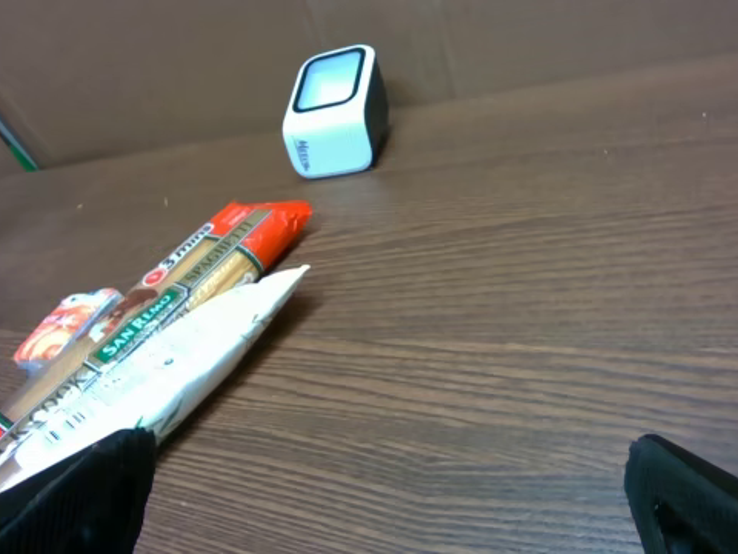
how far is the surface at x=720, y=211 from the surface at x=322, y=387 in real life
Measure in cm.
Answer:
27 cm
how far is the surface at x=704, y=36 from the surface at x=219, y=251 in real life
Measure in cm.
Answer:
49 cm
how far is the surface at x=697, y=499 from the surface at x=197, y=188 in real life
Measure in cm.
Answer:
61 cm
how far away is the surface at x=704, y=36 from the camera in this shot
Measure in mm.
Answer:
454 mm
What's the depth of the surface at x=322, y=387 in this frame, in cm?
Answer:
30 cm
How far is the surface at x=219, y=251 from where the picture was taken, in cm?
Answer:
39 cm
